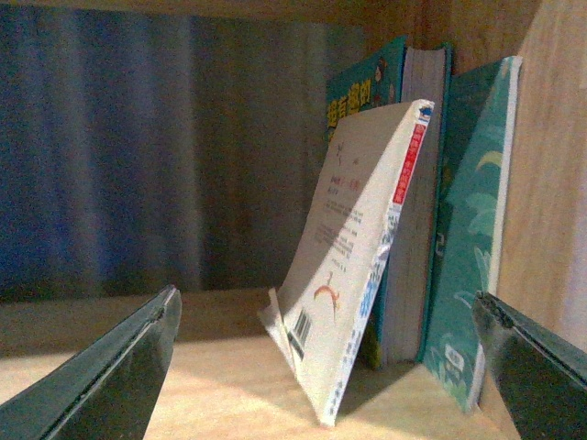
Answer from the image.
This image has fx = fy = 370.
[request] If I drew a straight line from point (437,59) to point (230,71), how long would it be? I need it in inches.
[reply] 13.1 in
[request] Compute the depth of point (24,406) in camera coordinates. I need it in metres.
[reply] 0.061 m
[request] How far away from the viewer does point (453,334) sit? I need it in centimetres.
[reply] 26.5 cm
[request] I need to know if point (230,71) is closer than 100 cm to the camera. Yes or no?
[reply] yes
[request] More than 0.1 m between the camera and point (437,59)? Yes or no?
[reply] yes
